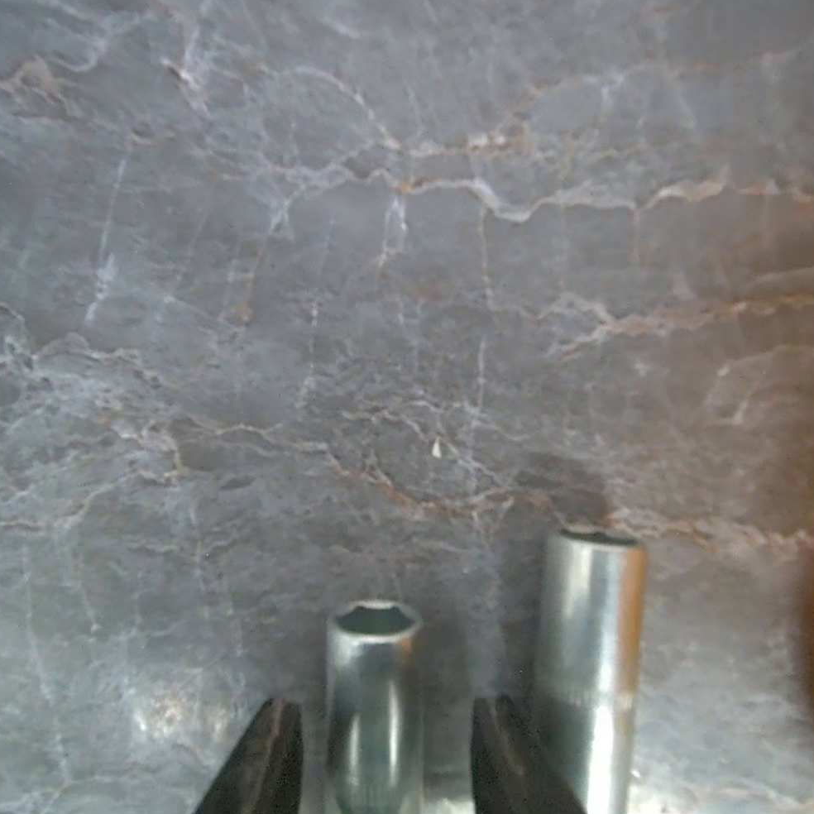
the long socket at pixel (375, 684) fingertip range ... 1.1 cm.
